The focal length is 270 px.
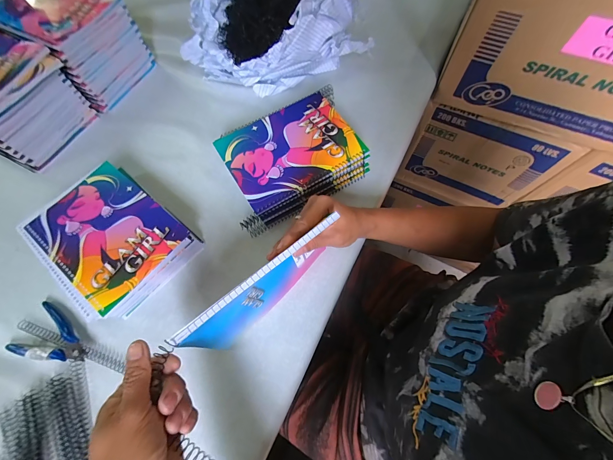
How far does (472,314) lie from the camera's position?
26.9 centimetres

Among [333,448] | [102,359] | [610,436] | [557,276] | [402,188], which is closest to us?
[610,436]

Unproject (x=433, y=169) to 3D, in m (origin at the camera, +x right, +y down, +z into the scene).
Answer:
(0.362, -0.171, 0.774)

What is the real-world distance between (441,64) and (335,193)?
365 millimetres

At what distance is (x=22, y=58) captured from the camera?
43.4 cm

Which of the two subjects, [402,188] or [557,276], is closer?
[557,276]

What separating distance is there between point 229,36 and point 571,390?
65.9 cm

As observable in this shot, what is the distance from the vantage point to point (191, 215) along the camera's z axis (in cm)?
44.7

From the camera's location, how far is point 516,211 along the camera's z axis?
32.3 centimetres

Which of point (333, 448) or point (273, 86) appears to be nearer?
point (333, 448)

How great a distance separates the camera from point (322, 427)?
0.44 m

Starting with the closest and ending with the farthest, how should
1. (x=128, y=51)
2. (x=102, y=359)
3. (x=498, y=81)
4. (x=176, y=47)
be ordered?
(x=102, y=359), (x=498, y=81), (x=128, y=51), (x=176, y=47)

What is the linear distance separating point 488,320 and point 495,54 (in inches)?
18.03

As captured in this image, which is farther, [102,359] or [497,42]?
[497,42]

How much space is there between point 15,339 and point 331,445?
0.49 m

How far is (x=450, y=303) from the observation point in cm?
30.3

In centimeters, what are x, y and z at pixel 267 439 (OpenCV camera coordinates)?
(-4.6, 25.1, 32.4)

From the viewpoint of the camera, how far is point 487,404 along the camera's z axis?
0.19 meters

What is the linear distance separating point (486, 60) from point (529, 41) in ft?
0.20

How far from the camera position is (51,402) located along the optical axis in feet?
1.13

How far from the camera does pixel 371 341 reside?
44.5cm

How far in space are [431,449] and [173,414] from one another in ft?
0.69

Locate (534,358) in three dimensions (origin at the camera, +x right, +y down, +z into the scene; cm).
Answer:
(16.2, 9.1, 19.1)
